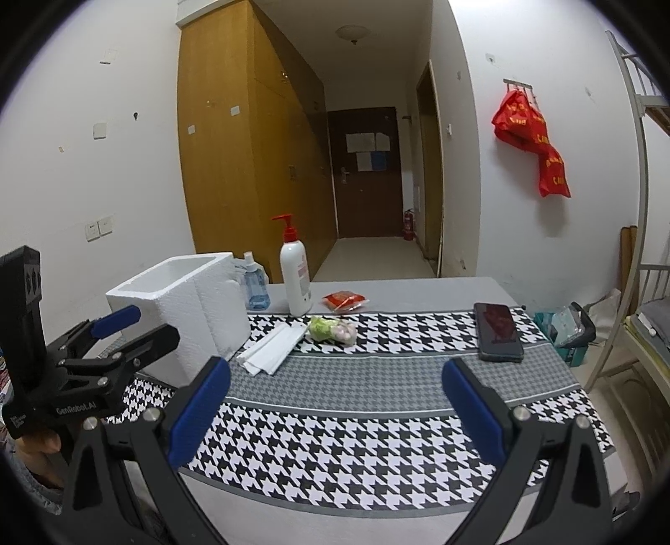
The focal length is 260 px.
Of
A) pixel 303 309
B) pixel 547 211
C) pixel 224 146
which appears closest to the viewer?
pixel 303 309

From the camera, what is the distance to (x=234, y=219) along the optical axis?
5.012 feet

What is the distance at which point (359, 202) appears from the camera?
3.791m

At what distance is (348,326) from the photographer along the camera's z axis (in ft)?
1.357

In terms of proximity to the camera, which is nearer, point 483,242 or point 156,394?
point 156,394

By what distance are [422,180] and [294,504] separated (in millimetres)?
3110

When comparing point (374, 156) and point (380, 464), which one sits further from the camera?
point (374, 156)

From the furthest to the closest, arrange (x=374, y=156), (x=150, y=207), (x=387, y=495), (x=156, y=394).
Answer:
(x=374, y=156) > (x=150, y=207) > (x=156, y=394) > (x=387, y=495)

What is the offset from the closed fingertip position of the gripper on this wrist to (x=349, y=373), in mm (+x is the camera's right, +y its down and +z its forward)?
(18, 88, 218)

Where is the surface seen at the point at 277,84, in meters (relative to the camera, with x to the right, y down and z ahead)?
(-0.458, -1.593, 1.536)

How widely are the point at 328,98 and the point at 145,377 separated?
413.0 centimetres

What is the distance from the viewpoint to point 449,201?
174.7 cm

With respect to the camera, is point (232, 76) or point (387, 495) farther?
point (232, 76)

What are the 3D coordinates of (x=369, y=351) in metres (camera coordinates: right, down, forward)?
(0.053, 0.103, 0.387)

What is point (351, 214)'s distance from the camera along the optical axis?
3.896 metres

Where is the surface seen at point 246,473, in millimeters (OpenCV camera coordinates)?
(-95, 200, 207)

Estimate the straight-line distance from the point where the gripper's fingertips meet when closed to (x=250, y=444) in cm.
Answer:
21.2

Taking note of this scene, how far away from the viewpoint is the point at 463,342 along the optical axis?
374mm

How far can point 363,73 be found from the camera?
278.3cm

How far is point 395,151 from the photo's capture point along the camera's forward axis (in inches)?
132.70

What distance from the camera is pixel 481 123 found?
3.161 ft

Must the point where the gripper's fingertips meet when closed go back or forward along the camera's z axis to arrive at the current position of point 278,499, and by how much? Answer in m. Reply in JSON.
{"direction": "forward", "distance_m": 0.051}

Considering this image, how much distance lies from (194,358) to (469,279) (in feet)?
1.996

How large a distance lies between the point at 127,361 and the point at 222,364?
71 mm

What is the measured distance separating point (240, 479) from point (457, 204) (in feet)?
5.975

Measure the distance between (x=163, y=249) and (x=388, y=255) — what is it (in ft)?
8.182

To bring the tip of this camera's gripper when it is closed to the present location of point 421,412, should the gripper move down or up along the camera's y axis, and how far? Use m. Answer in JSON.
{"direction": "down", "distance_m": 0.115}
